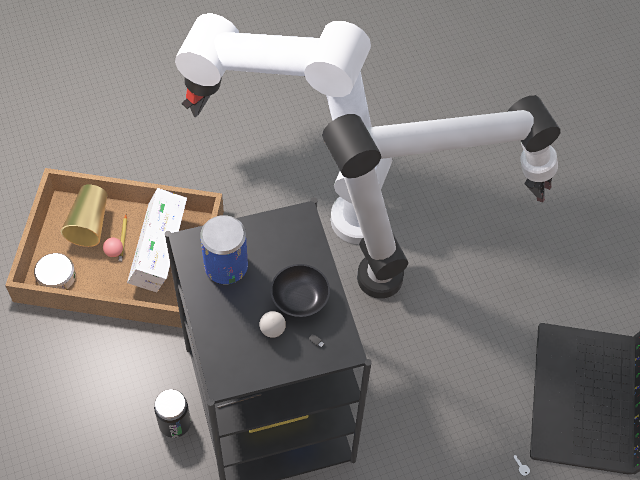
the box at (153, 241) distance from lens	2.35 meters
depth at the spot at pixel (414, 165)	2.60 meters
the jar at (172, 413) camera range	2.17 meters
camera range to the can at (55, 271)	2.40 meters
